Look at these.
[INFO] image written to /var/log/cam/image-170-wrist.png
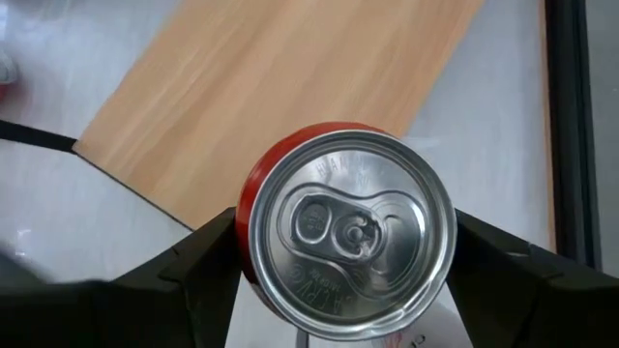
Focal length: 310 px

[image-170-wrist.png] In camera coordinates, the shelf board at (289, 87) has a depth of 23.1 cm.
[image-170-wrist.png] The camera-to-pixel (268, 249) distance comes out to 8.6 cm.
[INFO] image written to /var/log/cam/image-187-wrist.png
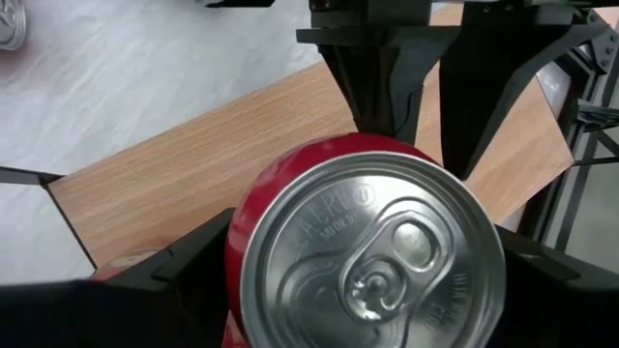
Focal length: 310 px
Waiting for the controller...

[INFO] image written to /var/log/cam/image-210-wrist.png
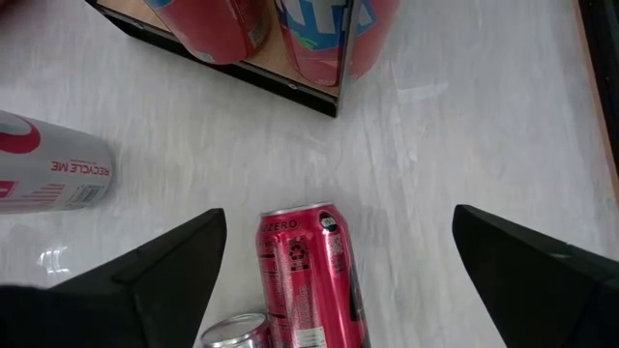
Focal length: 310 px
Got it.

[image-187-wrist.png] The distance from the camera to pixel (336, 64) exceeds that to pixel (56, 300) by 8.6 cm.
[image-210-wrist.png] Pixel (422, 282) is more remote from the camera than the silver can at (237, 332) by 3.5 cm.
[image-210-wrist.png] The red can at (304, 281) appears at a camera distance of 18.3 cm.
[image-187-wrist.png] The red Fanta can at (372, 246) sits 6.9 cm from the camera.
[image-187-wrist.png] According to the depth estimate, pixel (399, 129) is 11.5 cm from the camera.
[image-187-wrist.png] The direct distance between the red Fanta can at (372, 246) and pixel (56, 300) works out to 5.4 cm.
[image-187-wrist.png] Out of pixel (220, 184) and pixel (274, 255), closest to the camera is pixel (274, 255).
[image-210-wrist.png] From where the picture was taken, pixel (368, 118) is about 25.8 cm away.
